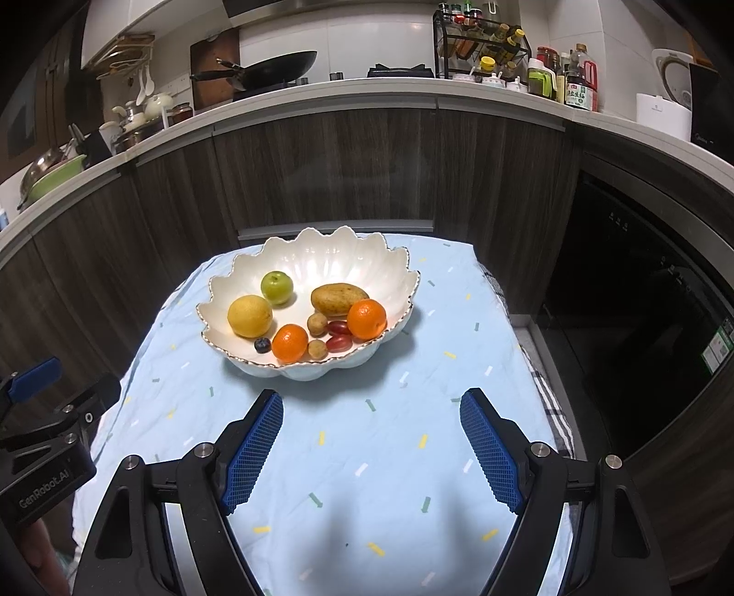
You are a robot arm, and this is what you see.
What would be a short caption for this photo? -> Gripper facing a kitchen fruit bowl
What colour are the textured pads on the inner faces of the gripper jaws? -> The textured pads are blue.
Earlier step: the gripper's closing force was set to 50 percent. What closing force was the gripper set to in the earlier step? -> 50 percent
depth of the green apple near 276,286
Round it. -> Along the camera's viewing axis, the green apple near 276,286 is 38cm out.
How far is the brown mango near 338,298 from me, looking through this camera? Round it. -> Measured from the camera, the brown mango near 338,298 is 35cm away.
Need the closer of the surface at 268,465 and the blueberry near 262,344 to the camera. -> Between the surface at 268,465 and the blueberry near 262,344, the one that comes first in depth is the surface at 268,465.
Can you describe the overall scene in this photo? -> A bowl of assorted produce sits on a cloth-covered table in a kitchen, with gripper jaws reaching in from the bottom of the view. Behind it, a counter with dark wood-look cabinets below holds cookware and bottles.
